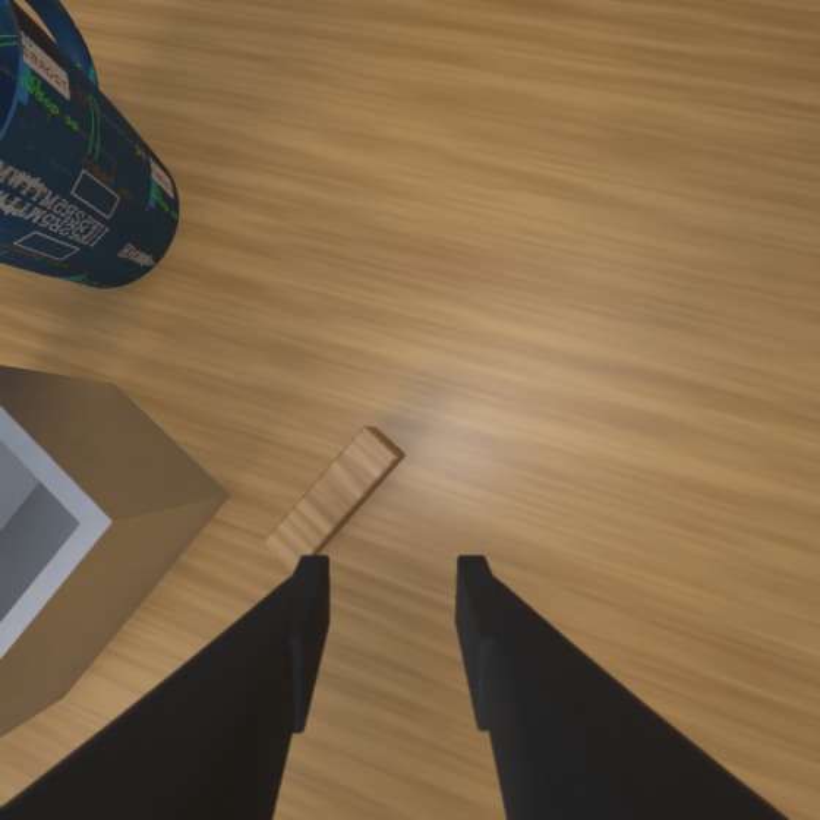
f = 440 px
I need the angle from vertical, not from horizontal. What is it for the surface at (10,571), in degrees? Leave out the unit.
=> 90
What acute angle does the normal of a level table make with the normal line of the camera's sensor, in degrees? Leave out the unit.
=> 9
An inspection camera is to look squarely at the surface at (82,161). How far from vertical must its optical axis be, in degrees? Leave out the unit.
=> 87
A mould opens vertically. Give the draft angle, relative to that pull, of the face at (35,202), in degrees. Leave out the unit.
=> 2
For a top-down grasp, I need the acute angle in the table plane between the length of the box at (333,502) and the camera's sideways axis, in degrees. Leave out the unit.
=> 48
